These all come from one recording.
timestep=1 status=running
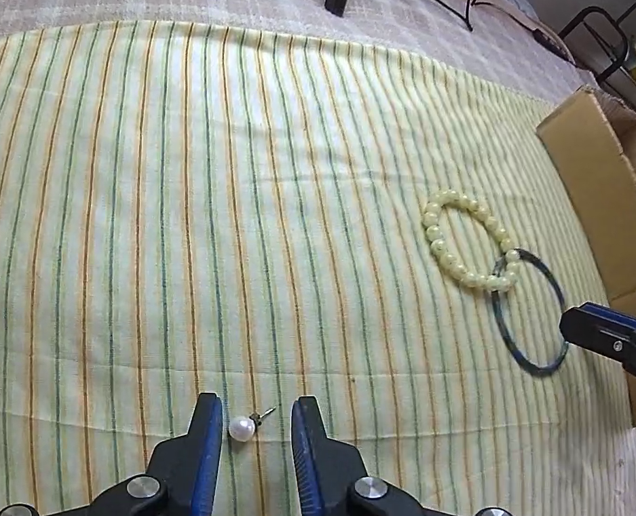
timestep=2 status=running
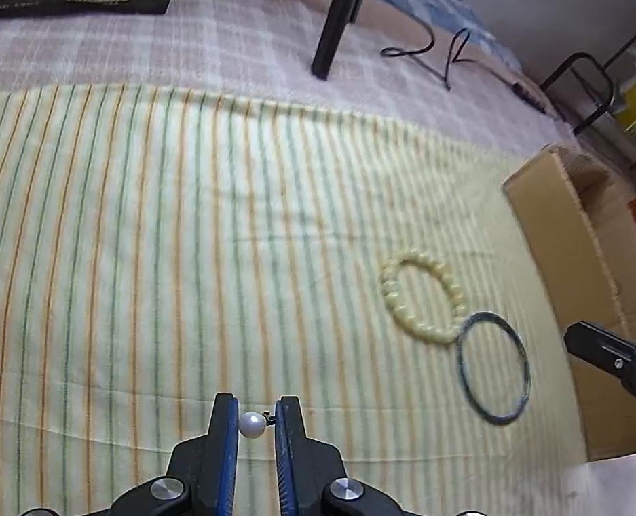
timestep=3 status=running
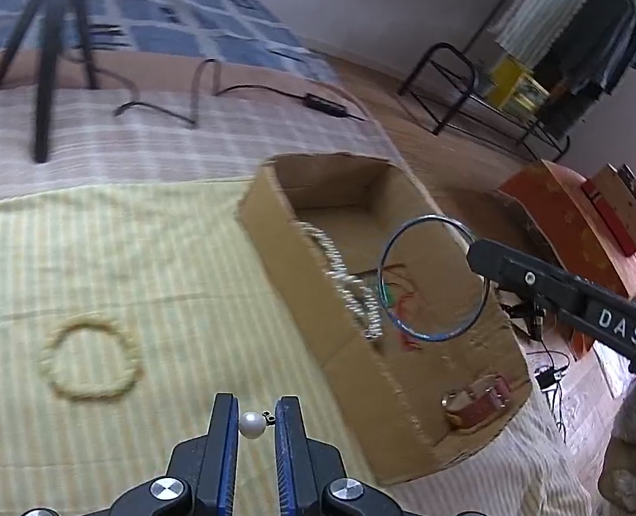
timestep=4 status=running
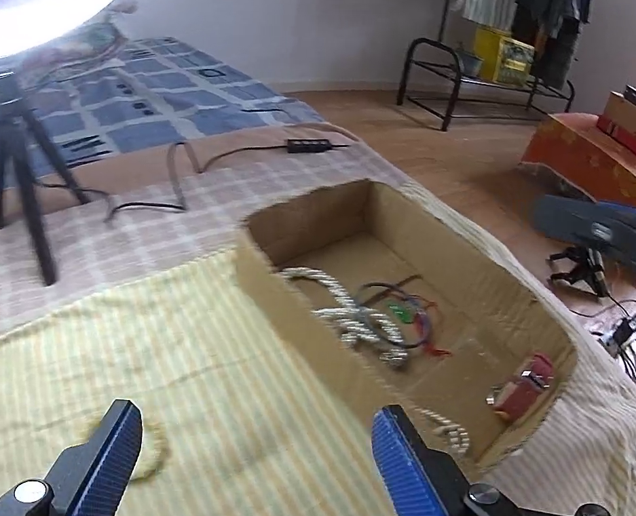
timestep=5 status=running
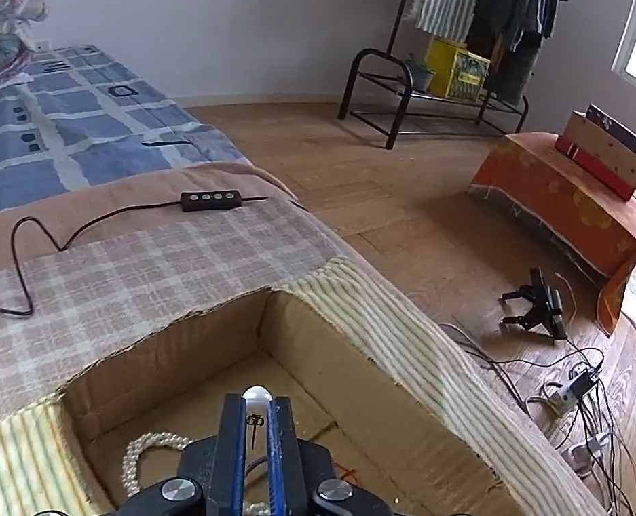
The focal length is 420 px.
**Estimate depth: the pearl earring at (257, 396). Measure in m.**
Approx. 0.119 m.

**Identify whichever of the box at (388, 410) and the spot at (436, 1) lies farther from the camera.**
The spot at (436, 1).

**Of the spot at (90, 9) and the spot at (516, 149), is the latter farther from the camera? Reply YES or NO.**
YES.

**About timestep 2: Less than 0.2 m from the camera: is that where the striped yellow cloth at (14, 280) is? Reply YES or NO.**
YES.

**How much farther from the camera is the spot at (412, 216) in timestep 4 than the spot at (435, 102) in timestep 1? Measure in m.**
0.150 m.

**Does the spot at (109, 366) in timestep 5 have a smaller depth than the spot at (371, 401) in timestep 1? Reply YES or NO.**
NO.

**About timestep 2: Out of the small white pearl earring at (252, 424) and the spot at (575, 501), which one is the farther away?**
The spot at (575, 501).

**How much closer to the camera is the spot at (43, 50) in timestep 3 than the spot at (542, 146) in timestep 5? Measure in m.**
1.238 m.

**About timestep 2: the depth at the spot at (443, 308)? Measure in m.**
Approx. 0.245 m.

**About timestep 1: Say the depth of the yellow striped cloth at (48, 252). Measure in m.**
Approx. 0.122 m.

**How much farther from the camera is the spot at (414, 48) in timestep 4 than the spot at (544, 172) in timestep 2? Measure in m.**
1.483 m.

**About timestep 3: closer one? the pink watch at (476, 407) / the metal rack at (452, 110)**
The pink watch.

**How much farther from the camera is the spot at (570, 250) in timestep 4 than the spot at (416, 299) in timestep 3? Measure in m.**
0.694 m.

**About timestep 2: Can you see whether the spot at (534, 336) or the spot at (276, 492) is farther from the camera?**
The spot at (534, 336).

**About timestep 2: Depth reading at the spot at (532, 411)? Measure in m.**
Approx. 0.244 m.

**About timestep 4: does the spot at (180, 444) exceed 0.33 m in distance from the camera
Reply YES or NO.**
NO.

